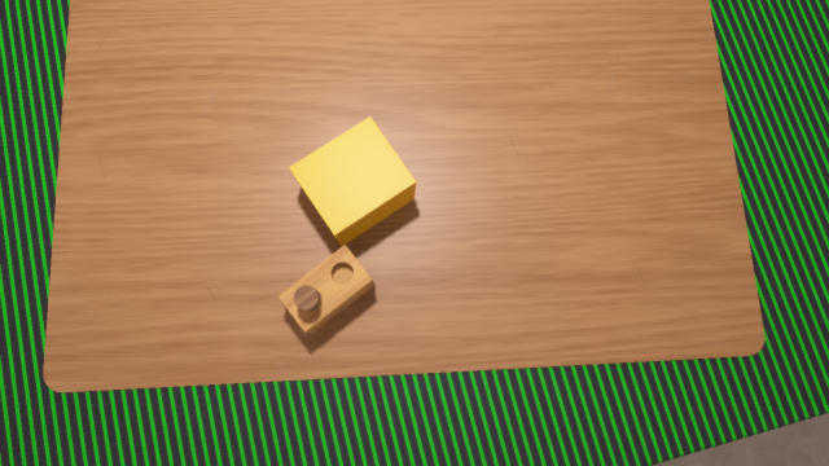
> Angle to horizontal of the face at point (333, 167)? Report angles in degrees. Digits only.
0
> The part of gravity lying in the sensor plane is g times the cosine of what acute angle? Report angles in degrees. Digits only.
79
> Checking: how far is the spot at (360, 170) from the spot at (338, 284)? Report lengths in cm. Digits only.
8.5
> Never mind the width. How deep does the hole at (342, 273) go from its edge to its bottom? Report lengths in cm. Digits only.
0.9
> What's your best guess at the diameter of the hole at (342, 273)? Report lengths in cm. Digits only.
1.7
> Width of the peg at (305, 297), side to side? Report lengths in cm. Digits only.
1.7
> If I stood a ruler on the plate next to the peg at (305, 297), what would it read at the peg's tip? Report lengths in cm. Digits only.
2.0
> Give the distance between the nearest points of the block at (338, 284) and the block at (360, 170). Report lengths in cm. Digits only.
0.7
